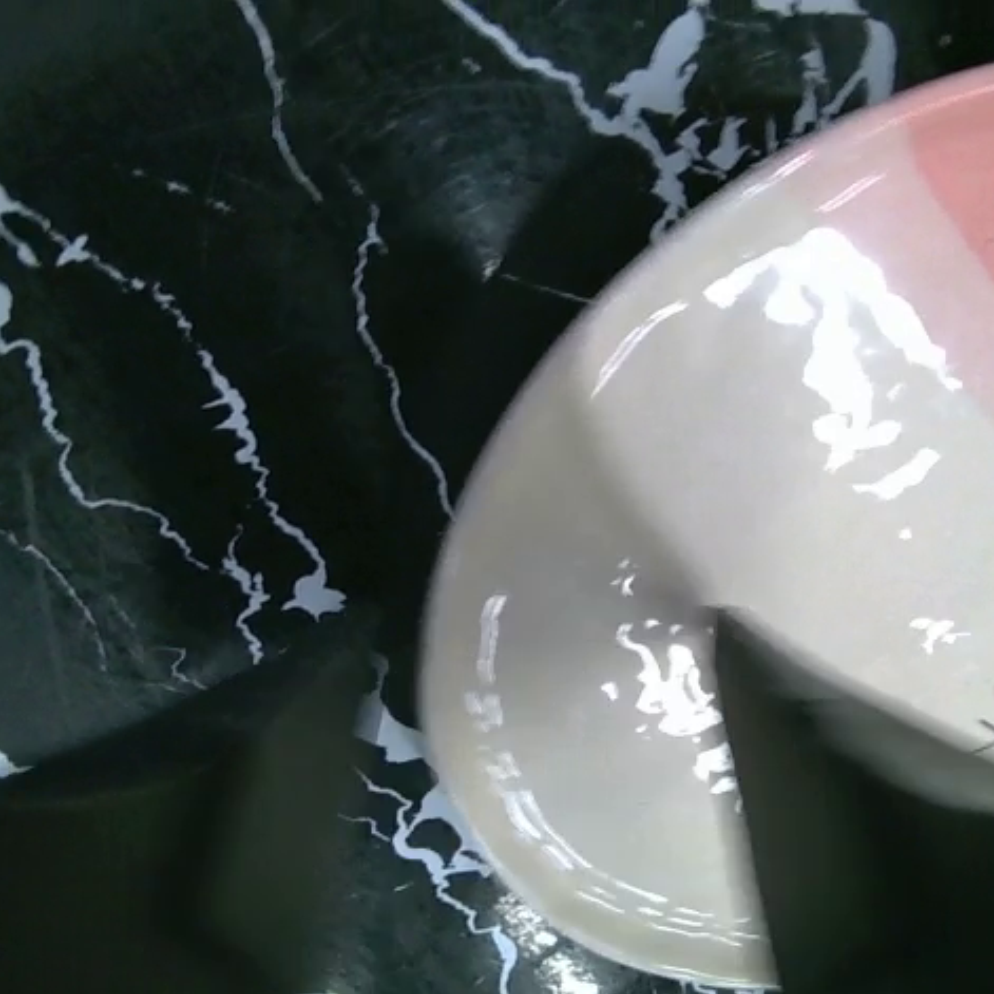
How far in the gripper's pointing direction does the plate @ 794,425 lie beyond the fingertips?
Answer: 2.2 centimeters.
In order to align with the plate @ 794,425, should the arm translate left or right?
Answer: Right.
